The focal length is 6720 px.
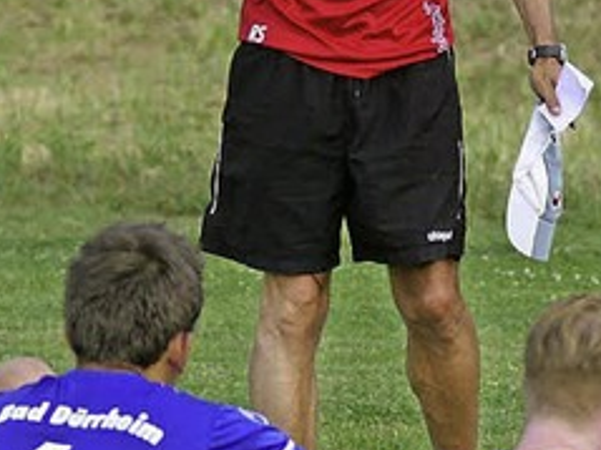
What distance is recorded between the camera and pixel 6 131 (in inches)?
1265

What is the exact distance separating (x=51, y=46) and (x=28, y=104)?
651cm

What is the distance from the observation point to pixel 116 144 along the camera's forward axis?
31.8 m

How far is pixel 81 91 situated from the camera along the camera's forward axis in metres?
35.8

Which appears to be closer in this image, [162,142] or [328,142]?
[328,142]

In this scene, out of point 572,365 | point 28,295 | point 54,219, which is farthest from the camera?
point 54,219

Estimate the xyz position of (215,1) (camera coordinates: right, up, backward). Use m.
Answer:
(-0.53, 1.39, -41.83)

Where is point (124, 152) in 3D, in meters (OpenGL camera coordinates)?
(-0.82, 0.34, -31.35)

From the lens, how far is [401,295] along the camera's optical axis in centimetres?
1605

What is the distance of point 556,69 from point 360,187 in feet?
2.63

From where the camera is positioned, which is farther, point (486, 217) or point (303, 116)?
point (486, 217)

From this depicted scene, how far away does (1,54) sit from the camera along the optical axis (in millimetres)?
39906

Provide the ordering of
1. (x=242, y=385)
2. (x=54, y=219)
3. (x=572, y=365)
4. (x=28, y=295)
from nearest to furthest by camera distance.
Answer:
1. (x=572, y=365)
2. (x=242, y=385)
3. (x=28, y=295)
4. (x=54, y=219)

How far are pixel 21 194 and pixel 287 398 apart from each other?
15.1 m

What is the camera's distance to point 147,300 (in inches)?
417

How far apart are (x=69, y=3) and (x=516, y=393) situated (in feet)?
71.0

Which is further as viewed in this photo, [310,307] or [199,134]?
[199,134]

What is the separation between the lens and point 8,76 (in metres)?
38.1

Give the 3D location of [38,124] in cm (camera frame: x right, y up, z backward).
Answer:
(-127, 49, -3269)

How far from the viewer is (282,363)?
15.7 meters

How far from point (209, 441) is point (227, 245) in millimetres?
5248

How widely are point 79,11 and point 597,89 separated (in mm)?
5456

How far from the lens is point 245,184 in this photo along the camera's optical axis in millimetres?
15790
